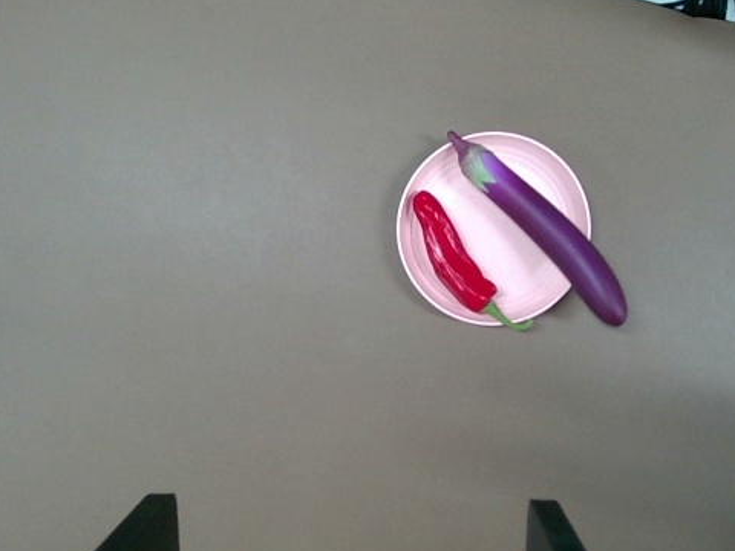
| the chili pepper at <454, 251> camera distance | 611 millimetres |
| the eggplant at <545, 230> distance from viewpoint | 593 millimetres |
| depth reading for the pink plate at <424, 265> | 631 millimetres |
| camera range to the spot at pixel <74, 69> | 673 millimetres |
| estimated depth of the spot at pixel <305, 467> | 645 millimetres |
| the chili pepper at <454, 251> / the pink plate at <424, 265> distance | 37 millimetres |
